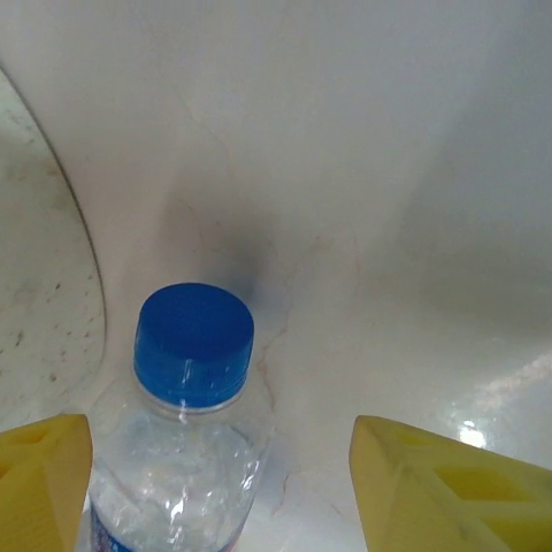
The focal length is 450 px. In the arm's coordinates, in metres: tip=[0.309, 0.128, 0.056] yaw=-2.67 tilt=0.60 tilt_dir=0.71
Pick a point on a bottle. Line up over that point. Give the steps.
Bottle: at (183, 428)
Going straight down, the gripper lands at: (310, 324)
Gap right in the image ≈ -0.018 m
Gap up in the image ≈ -0.019 m
Image right, in the arm's axes = (cos(yaw), sin(yaw)) = (cos(-2.67), sin(-2.67)) = (-0.891, -0.454)
Image up, in the arm's axes = (-sin(yaw), cos(yaw)) = (0.454, -0.891)
Move = gap right × image right + gap up × image up = -0.018 × (-0.891, -0.454) + (-0.019) × (0.454, -0.891) = (0.007, 0.025) m
New position = tip + move = (0.309, 0.128) + (0.007, 0.025) = (0.316, 0.153) m
Length of the move = √(0.007² + 0.025²) = 0.026 m
Already lined up (within 0.02 m)? 0.026 ≥ 0.02, so no
